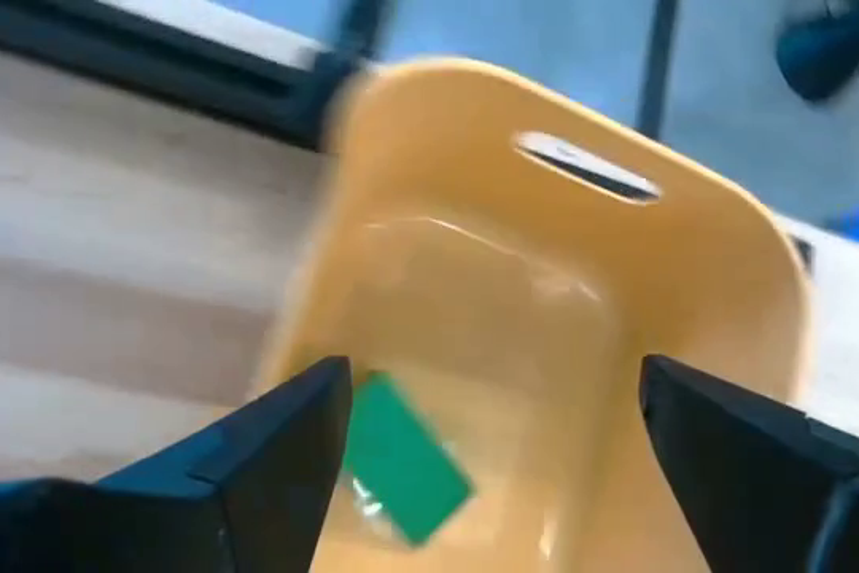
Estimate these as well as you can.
Question: The green block at column 403, row 454, left of the hand or right of it?
Answer: left

Question: Forward distance along the gripper's axis, fingertips to the green block at column 403, row 454?
Answer: roughly 40 millimetres

Question: Up or down in my own frame, to aim at the green block at column 403, row 454?
Answer: down

